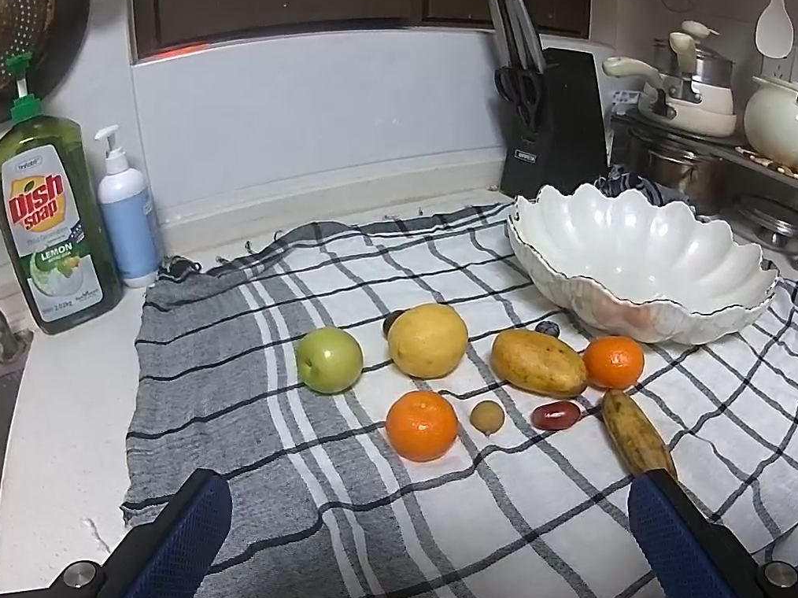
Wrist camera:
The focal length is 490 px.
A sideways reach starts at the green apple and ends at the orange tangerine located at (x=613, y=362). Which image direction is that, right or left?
right
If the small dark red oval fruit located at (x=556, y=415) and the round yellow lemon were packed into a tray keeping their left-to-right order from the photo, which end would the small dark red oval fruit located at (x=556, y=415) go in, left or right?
right
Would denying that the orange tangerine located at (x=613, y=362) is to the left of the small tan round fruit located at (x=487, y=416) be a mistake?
no
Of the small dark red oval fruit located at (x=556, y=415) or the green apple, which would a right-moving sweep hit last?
the small dark red oval fruit
